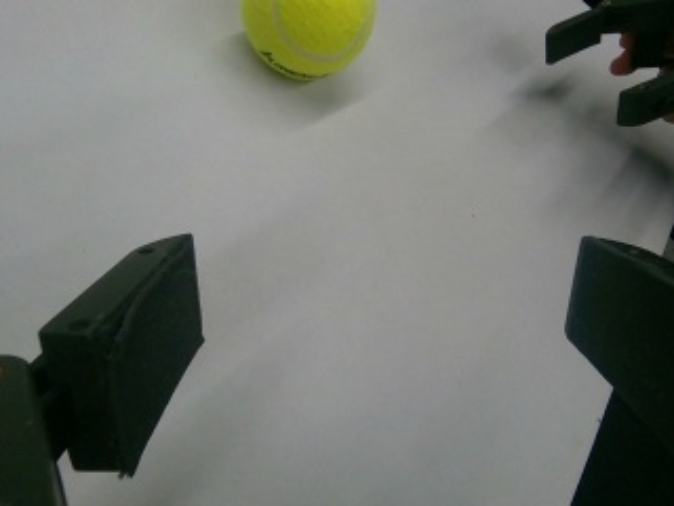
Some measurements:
Operator: If I'm looking through this camera, how far away is the point at (279, 361)?
Robot: 176mm
Operator: If I'm looking through this camera, how far away is the point at (628, 348)?
Robot: 85mm
Operator: If I'm looking through this camera, how far away is the point at (609, 251)?
Robot: 90mm
Operator: If I'm looking through this camera, how far away is the point at (434, 138)?
Robot: 273mm
